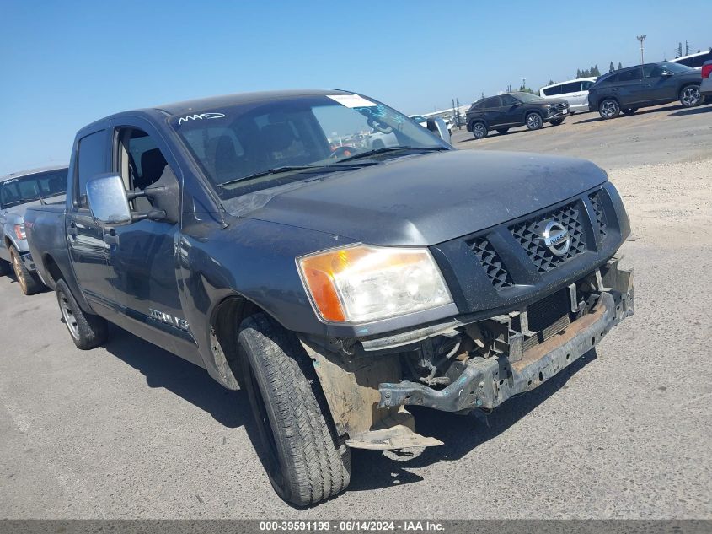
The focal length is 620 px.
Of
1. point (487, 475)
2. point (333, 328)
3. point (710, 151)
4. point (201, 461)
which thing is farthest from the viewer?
point (710, 151)

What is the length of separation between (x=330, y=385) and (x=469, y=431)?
1.09 metres

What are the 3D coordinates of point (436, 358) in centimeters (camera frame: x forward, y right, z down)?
(254, 33, 37)

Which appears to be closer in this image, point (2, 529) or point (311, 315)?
point (311, 315)

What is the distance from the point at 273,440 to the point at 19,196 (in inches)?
371

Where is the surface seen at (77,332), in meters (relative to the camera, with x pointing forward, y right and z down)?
(6.01, -2.68, 0.63)

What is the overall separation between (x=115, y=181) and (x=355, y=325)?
5.67 feet

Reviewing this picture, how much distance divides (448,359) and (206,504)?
145 centimetres

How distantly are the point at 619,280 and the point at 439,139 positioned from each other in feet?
5.55

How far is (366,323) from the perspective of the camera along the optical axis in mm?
2352

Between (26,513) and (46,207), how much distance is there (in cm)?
364

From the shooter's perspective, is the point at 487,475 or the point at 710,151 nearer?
the point at 487,475

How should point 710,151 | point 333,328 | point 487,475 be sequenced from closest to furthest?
point 333,328 → point 487,475 → point 710,151

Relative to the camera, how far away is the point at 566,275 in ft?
8.96

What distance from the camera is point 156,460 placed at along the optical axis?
3.60 m

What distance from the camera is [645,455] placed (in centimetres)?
279

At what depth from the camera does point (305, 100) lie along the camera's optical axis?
4.21 m

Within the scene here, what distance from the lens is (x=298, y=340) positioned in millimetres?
2744

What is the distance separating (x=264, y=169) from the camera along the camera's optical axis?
11.6 ft

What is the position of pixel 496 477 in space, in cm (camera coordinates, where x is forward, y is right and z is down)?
(283, 64, 96)

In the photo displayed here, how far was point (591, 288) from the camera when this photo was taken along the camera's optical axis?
3.10 metres

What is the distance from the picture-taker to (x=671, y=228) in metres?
6.53

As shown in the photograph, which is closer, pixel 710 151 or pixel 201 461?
pixel 201 461
